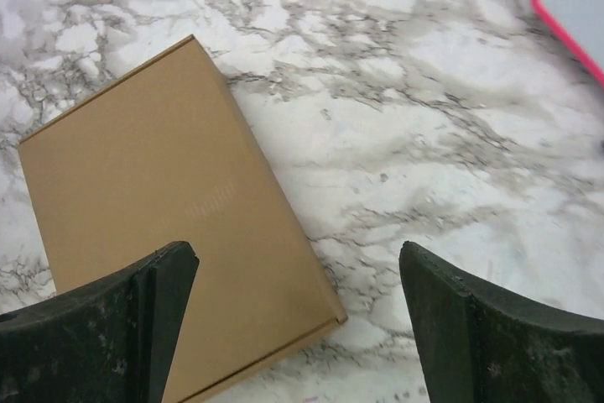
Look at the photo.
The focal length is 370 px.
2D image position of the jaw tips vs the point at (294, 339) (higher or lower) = higher
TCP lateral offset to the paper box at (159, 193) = left by 0.106 m
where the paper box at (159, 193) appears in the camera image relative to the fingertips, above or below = above
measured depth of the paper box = 0.275 m
